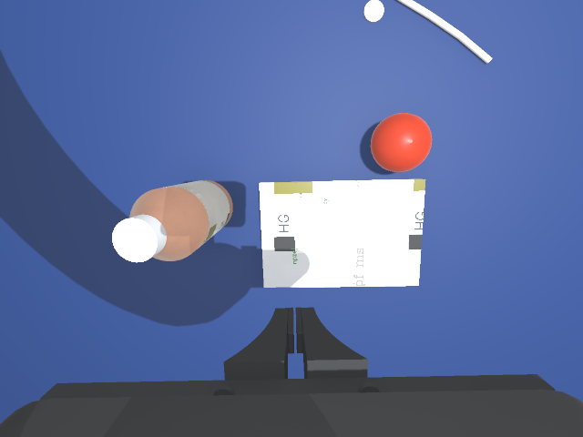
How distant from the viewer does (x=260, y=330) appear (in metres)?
0.359

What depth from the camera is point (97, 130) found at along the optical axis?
0.318 meters

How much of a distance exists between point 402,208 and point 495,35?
0.635ft

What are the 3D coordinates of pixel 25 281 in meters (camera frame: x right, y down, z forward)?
(-0.332, 0.079, 0.357)

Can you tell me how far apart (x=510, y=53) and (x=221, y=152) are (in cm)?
31.6

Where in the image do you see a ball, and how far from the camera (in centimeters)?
(401, 142), 25.7 centimeters

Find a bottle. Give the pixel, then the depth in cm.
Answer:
[172, 221], 20.7 cm

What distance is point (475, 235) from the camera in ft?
1.075

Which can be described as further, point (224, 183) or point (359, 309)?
point (359, 309)

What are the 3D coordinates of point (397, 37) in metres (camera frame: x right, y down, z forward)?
(0.108, -0.184, 0.291)

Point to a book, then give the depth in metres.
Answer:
(342, 233), 0.322 metres

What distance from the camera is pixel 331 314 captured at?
13.87 inches

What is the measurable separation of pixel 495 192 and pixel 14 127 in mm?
541

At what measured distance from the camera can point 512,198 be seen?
1.044 ft

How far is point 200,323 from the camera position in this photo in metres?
0.360

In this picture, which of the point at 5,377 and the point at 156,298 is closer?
the point at 156,298

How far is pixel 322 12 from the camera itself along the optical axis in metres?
0.288

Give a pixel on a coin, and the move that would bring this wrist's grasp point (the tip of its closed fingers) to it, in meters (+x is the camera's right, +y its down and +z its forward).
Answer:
[373,11], offset (0.081, -0.249, 0.160)

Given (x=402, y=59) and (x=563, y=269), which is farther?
(x=563, y=269)

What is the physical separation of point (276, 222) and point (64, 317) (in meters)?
0.302

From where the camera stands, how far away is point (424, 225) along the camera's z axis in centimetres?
32.7
